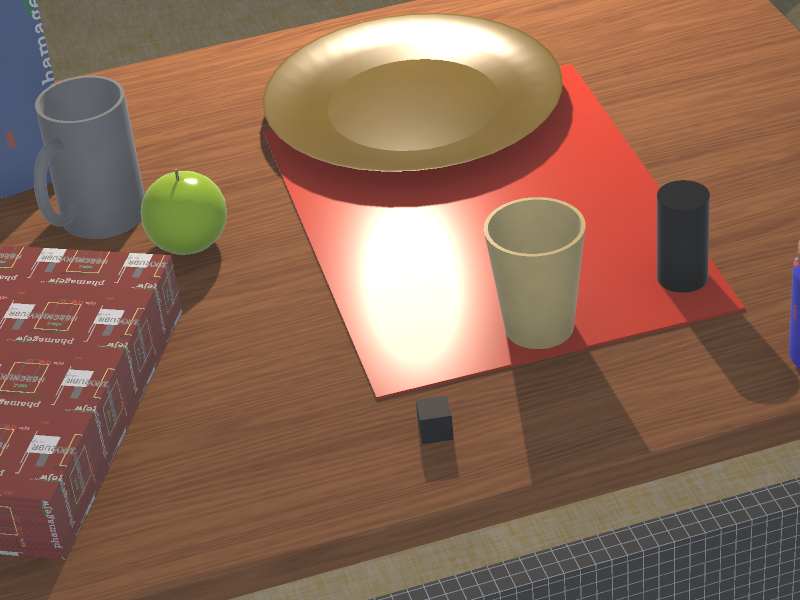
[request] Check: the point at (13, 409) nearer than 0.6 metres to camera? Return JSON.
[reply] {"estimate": false}
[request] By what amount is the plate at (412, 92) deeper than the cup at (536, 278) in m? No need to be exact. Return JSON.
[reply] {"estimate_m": 0.3}
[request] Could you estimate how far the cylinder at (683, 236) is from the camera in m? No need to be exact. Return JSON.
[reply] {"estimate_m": 1.4}
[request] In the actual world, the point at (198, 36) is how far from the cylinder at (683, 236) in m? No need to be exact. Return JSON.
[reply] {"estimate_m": 1.8}
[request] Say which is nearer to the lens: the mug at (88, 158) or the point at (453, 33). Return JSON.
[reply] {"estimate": "mug at (88, 158)"}
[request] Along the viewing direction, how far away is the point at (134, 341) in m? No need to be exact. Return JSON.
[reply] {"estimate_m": 1.4}
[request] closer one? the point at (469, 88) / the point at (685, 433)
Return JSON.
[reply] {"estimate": "point at (685, 433)"}
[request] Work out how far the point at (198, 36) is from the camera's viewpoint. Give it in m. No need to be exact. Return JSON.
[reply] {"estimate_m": 3.1}
